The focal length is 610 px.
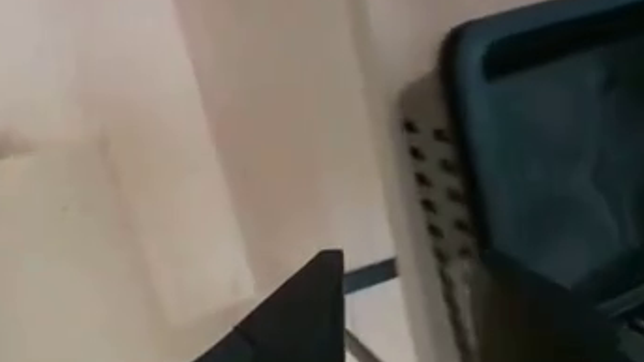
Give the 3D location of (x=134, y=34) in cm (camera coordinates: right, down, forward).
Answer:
(-8.5, -6.6, 27.8)

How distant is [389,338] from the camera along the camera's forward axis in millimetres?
342

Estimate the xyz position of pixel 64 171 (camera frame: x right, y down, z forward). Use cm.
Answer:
(-11.4, -0.4, 27.5)

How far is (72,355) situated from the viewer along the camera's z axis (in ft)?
0.933

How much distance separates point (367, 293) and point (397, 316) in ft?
0.079

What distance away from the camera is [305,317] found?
0.261 feet

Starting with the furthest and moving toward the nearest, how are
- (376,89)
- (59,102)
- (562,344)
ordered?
(376,89) → (59,102) → (562,344)

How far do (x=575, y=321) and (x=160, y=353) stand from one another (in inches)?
10.05

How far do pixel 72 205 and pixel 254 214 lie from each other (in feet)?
0.276

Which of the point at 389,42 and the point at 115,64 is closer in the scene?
the point at 115,64

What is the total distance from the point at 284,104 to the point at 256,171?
0.037 meters

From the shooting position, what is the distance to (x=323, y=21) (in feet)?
1.009

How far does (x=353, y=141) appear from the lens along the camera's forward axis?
32.0cm

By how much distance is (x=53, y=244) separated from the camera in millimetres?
277

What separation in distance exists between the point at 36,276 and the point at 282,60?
0.152 metres

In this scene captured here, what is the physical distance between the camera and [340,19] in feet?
1.019

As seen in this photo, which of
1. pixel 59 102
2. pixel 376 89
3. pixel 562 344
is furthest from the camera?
pixel 376 89

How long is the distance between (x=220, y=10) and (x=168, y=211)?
98mm

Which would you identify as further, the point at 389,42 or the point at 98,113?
the point at 389,42

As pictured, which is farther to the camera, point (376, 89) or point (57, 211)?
point (376, 89)

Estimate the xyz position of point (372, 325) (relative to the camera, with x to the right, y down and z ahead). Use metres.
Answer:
(0.029, 0.081, 0.337)

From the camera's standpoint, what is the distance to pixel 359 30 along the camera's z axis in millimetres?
315

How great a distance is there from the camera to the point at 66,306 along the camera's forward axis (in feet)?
0.923
